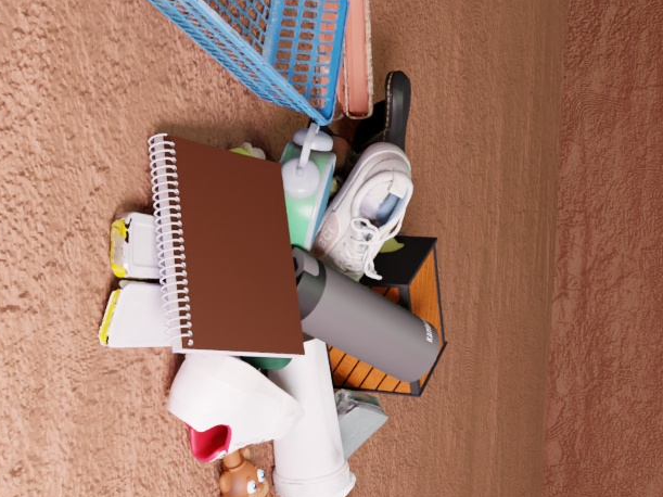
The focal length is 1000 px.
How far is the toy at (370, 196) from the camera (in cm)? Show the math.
Edges: (392, 143), (327, 251)
True size across the line of sight: about 16.3 cm
Size in pixels = sqrt((392 - 327)^2 + (251 - 143)^2) = 126 px
Distance = focal length * true size / size in pixels = 1000 * 16.3 / 126 = 129.4 cm
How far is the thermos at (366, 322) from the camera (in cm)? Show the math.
Edges: (294, 274), (438, 357)
True size across the line of sight: about 19.8 cm
Size in pixels = sqrt((438 - 294)^2 + (357 - 274)^2) = 166 px
Distance = focal length * true size / size in pixels = 1000 * 19.8 / 166 = 119.3 cm
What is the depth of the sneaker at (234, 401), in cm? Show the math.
Edges: (166, 408), (301, 408)
True size across the line of sight: about 14.4 cm
Size in pixels = 301 - 166 = 135 px
Distance = focal length * true size / size in pixels = 1000 * 14.4 / 135 = 106.7 cm
